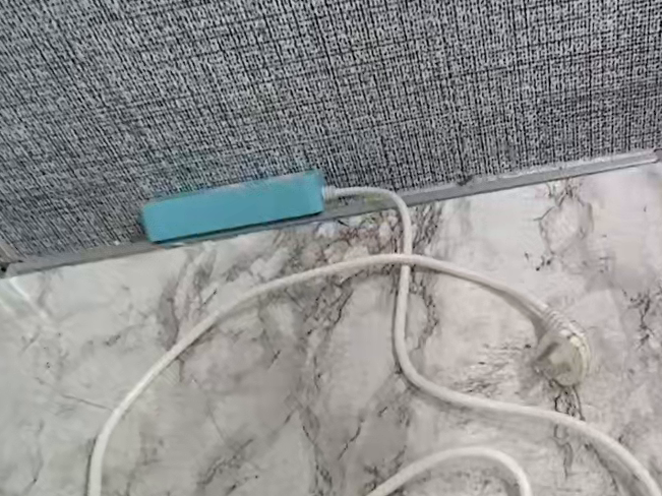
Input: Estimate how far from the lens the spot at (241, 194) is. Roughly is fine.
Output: Roughly 62 cm.
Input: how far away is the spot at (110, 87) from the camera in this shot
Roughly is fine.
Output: Estimated at 61 cm.
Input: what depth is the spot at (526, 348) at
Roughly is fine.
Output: 43 cm.
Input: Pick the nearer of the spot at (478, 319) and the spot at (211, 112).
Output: The spot at (478, 319), I think.
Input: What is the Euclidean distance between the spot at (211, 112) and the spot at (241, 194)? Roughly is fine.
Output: It's about 7 cm.
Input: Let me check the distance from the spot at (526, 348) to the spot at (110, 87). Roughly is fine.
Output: Roughly 39 cm in a straight line.
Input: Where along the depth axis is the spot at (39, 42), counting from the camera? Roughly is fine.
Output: Maybe 60 cm.
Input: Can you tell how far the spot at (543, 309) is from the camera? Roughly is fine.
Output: It's about 44 cm away.
